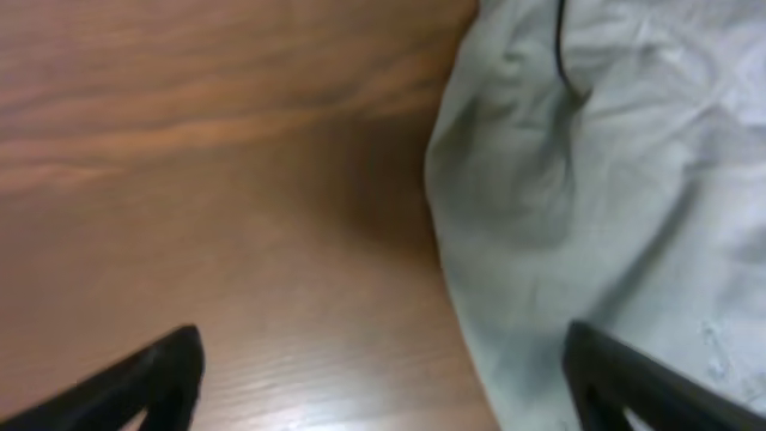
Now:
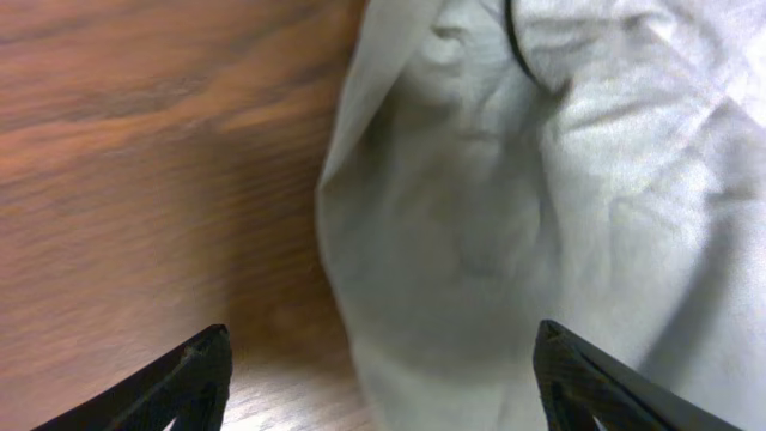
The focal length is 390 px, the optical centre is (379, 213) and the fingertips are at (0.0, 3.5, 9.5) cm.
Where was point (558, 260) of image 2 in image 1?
[572, 197]
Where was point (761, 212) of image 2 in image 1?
[721, 176]
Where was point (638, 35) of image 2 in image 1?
[650, 59]
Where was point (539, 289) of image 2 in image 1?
[559, 214]
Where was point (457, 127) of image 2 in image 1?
[516, 120]
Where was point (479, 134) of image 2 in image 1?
[531, 124]
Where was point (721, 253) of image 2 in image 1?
[687, 200]
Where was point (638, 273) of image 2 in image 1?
[627, 209]
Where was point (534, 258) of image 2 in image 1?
[558, 195]
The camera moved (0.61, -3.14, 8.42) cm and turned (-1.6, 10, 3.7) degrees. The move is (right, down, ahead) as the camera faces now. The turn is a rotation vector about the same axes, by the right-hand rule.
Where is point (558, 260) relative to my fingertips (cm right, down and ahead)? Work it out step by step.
Same point in image 1: (572, 197)
Lens distortion: small
With the camera's turn undone = (572, 197) rotated by (1.6, -10, -3.7) degrees = (492, 178)
Shift in y = 178 - 260 = -82 px
Pixels from centre = 178 - 213 = -35 px
Depth = (focal length · move down - pixels from centre · move ahead) / shift = (390 · (-3.14) - (-35) · 8.42) / (-82) = (-1224.6 - (-294.7)) / (-82) = -929.9 / (-82) = 11.3 cm
Right of the camera = (x - centre x) · depth / focal length = (558 - 379) · 11.3 / 390 = 5.2 cm
Down from the camera = (y - centre y) · depth / focal length = (260 - 213) · 11.3 / 390 = 1.4 cm
From the fingertips = (right, down, depth) - fingertips = (5.2, 1.4, 11.3) - (0.0, 3.5, 9.5) = (5.2, -2.1, 1.8) cm
Between the fingers? no
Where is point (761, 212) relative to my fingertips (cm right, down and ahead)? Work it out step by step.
Same point in image 1: (721, 176)
Lens distortion: small
With the camera's turn undone = (721, 176) rotated by (1.6, -10, -3.7) degrees = (614, 153)
Shift in x = 614 - 761 = -147 px
Pixels from centre = 614 - 379 = 235 px
Depth = (focal length · move right - pixels from centre · move ahead) / shift = (390 · 0.61 - 235 · 8.42) / (-147) = (237.9 - 1978.7) / (-147) = -1740.8 / (-147) = 11.8 cm
Right of the camera = (x - centre x) · depth / focal length = (761 - 379) · 11.8 / 390 = 11.6 cm
Down from the camera = (y - centre y) · depth / focal length = (212 - 213) · 11.8 / 390 = 0.0 cm
From the fingertips = (right, down, depth) - fingertips = (11.6, 0.0, 11.8) - (0.0, 3.5, 9.5) = (11.6, -3.5, 2.3) cm
Between the fingers? no
